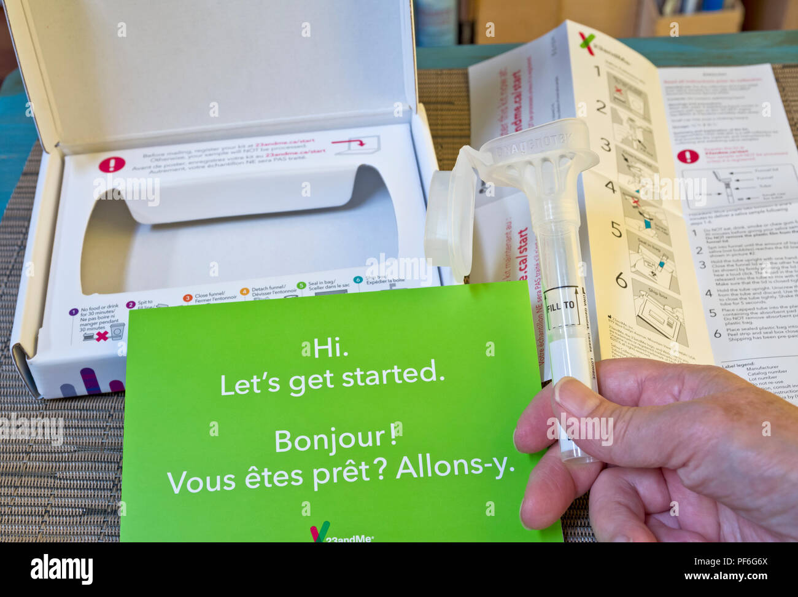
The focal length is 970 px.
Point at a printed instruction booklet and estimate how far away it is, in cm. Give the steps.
Location: (331, 419)
Edge pixels: (127, 432), (529, 400)
Size in pixels = sqrt((529 - 127)^2 + (432 - 400)^2) = 403 px
Real size: about 15.8 cm
Distance = focal length * real size / size in pixels = 970 * 15.8 / 403 = 38.0 cm
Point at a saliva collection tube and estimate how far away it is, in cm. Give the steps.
Location: (551, 228)
Edge pixels: (499, 137), (595, 460)
Size in pixels = sqrt((595 - 499)^2 + (460 - 137)^2) = 337 px
Real size: about 13.3 cm
Distance = focal length * real size / size in pixels = 970 * 13.3 / 337 = 38.3 cm
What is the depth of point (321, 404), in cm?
38.3
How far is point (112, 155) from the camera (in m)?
0.463
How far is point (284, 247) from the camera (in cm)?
45.3
